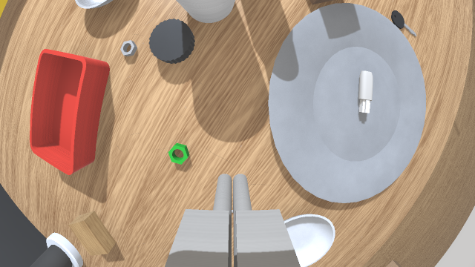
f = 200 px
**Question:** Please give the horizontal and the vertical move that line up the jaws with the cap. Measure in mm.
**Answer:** 59 to the left, 114 up

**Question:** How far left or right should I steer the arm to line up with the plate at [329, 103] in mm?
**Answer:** 109 to the right

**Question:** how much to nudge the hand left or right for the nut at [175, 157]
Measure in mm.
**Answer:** 62 to the left

